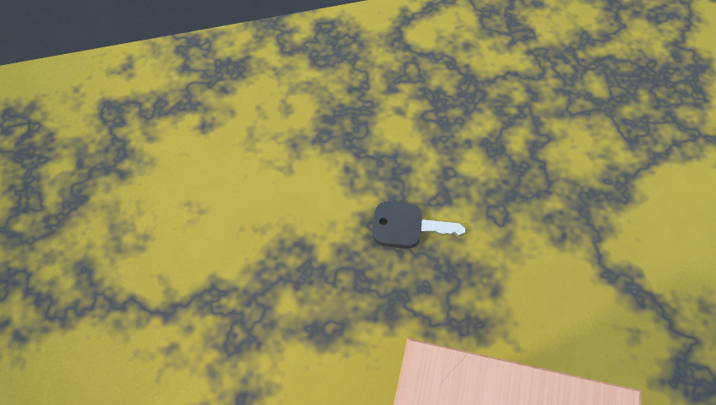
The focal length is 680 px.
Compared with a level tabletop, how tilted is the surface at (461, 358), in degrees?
0
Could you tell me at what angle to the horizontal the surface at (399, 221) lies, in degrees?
0
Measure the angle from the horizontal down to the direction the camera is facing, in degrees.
59
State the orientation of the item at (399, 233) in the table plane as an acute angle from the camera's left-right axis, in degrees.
7
